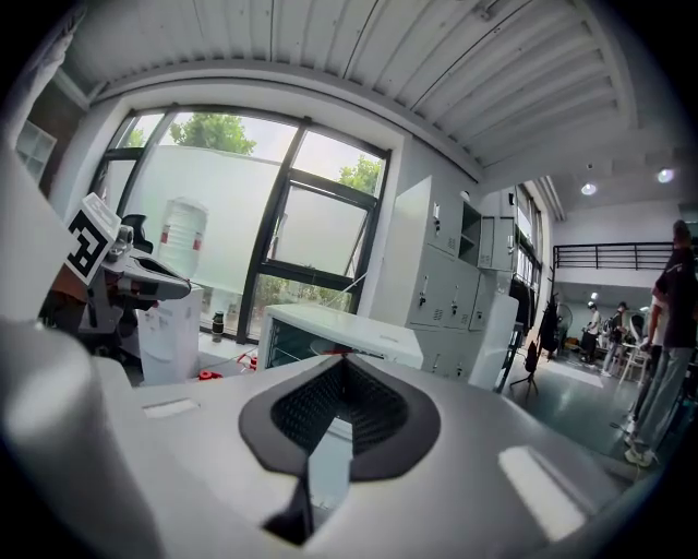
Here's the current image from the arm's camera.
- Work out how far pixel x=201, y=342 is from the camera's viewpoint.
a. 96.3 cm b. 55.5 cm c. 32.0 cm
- a.
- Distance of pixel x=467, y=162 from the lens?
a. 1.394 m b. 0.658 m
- a.
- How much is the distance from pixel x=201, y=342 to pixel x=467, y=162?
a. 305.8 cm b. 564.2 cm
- a.
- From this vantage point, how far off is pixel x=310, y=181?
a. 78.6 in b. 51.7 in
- b.
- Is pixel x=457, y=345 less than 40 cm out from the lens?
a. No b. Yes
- a.
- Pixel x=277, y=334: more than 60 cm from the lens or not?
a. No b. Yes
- a.
